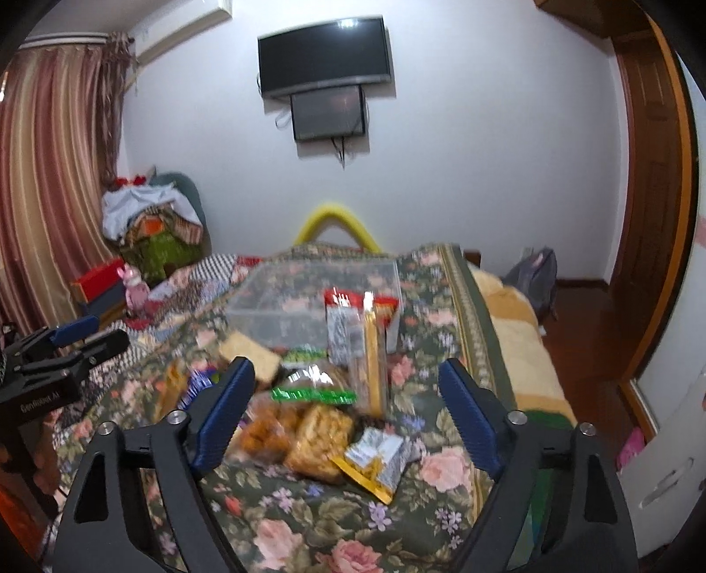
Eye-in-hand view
- Estimate depth: the small silver-and-yellow sachet near (375, 459).
- Around 21 cm.
- What is the depth value of point (480, 340)?
- Around 37 cm.
- Nearer to camera: point (431, 315), or point (165, 188)?
- Point (431, 315), by the look of it.
- How far does point (116, 304) lie from the point of view of this shot?
- Maybe 90 cm.
- Looking at this photo, what's the depth of point (436, 225)?
- About 152 cm.
- So how far away from us is point (435, 272) in this picture?
- It's 63 cm away.
